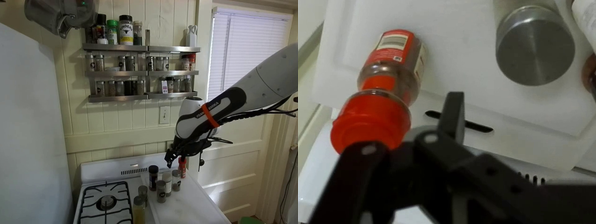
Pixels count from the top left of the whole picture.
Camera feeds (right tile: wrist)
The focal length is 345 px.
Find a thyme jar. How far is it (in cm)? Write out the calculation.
Position in the image: (535, 40)
Edge pixels: (495, 42), (559, 10)
Apparent size = √((559 − 495)² + (42 − 10)²) = 72 px
Physical size ≈ 4.2 cm
Distance = focal length × physical size ÷ apparent size = 345 × 4.2 ÷ 72 = 20.1 cm
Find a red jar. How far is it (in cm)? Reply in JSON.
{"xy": [382, 96], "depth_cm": 21.1}
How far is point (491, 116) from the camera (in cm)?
34.6
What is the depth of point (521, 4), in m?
0.203
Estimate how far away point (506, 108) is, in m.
0.340
